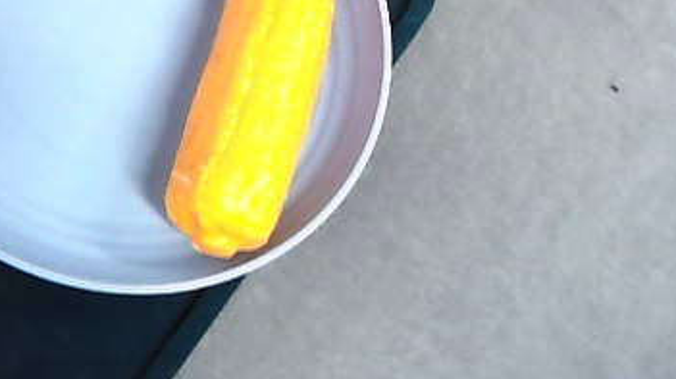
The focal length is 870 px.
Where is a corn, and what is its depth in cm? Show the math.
Pixel: (253, 87)
Opposite edges: (202, 71), (315, 108)
Size in the image = sqrt((315 - 202)^2 + (108 - 71)^2) = 119 px
Physical size: about 4.6 cm
Distance from the camera = focal length * physical size / size in the image = 870 * 4.6 / 119 = 33.6 cm
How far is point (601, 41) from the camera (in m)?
0.433
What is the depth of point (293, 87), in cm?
33.3
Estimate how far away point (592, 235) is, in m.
0.417
